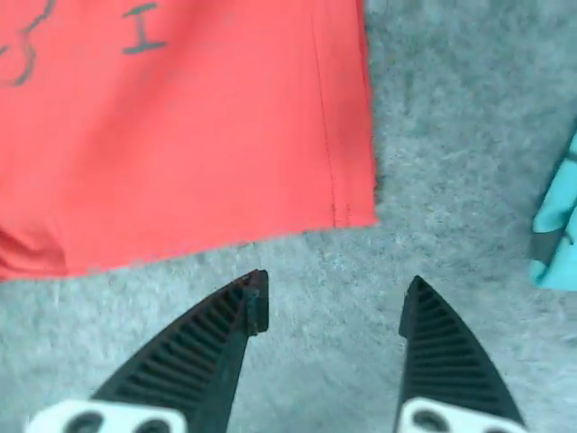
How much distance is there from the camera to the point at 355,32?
0.172 m

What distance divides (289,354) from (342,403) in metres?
0.043

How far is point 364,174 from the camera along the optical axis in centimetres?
19.0

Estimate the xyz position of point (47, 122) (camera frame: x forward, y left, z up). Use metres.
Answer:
(0.181, 0.111, 0.042)

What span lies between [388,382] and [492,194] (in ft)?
0.374

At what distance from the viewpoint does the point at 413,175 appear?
19.0 cm

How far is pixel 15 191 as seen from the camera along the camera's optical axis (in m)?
0.190

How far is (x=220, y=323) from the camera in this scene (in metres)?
0.104

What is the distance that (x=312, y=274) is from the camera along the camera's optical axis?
206 mm

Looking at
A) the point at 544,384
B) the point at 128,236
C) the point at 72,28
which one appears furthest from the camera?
the point at 544,384

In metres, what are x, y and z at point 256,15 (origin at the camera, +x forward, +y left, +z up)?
(0.172, 0.017, 0.085)

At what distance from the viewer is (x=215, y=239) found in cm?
20.1

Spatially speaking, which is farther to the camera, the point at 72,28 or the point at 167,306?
the point at 167,306

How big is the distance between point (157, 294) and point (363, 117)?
135 millimetres

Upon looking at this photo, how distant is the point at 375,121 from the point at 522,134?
6.6cm

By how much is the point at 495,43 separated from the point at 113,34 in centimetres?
16.1

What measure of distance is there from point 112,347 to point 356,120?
174 millimetres

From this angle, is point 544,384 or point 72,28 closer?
point 72,28

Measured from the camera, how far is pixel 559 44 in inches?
6.79

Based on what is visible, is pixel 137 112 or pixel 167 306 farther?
pixel 167 306

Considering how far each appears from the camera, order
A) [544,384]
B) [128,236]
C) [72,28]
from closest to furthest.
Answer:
[72,28] < [128,236] < [544,384]

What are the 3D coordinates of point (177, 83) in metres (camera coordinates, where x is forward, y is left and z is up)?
(0.179, 0.053, 0.059)

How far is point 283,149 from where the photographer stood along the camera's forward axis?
0.187m
